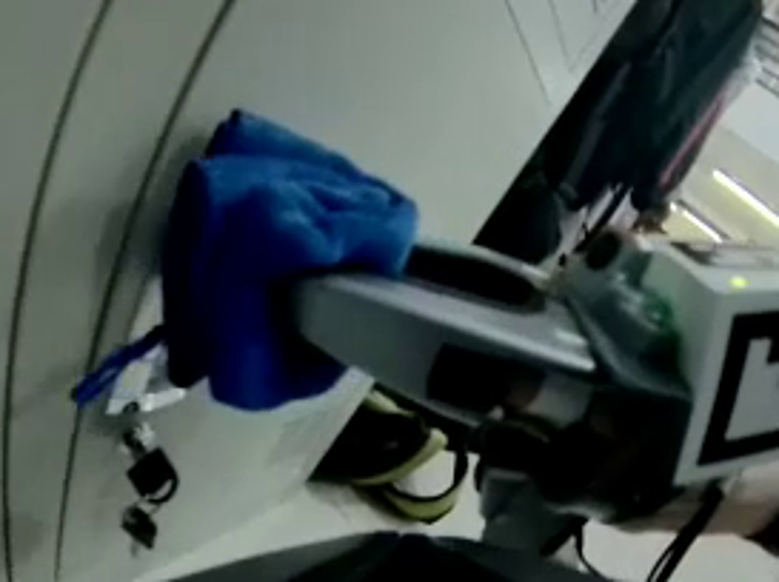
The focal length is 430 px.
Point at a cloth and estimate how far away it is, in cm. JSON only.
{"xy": [266, 212], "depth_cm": 11.0}
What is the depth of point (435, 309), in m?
0.126
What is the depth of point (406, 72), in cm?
17.5
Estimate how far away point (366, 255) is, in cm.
13.0
